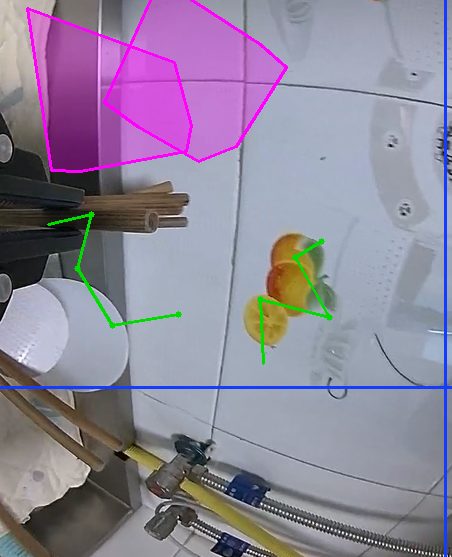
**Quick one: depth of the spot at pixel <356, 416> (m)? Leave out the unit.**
0.287

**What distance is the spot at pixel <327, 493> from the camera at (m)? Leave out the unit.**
0.341

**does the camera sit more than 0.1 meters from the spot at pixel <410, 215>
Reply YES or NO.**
YES

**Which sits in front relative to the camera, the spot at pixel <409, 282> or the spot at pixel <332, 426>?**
spot at pixel <409, 282>

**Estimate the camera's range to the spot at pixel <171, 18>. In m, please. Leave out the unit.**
0.217

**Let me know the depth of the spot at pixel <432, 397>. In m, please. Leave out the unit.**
0.248

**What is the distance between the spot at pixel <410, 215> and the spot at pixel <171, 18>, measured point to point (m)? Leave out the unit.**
0.219

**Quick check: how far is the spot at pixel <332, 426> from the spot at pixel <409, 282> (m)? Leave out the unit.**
0.152

